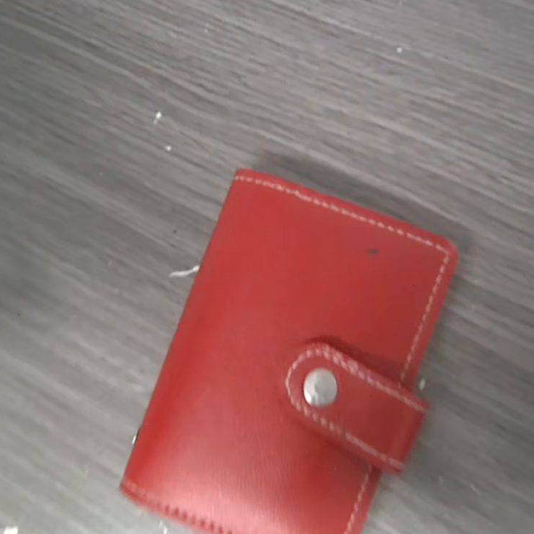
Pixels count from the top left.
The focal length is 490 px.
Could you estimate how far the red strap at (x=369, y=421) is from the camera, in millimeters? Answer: Roughly 137 mm from the viewpoint.
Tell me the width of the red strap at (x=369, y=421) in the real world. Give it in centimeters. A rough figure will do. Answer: About 2 cm.
